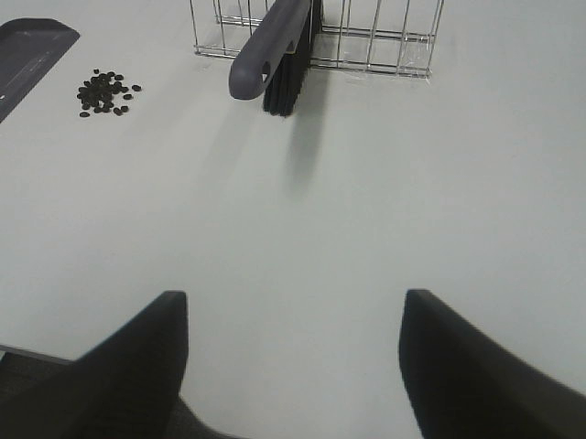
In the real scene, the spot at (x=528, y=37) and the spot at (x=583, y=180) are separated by ten inches, point to point.
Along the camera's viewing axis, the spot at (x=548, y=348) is fourteen inches out.
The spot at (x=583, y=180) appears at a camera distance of eighteen inches.
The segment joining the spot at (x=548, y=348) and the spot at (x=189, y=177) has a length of fourteen inches.
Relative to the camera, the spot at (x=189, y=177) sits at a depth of eighteen inches.
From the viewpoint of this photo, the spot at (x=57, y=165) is nineteen inches away.
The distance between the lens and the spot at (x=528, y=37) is twenty-four inches.
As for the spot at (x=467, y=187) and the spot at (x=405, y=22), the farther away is the spot at (x=405, y=22).
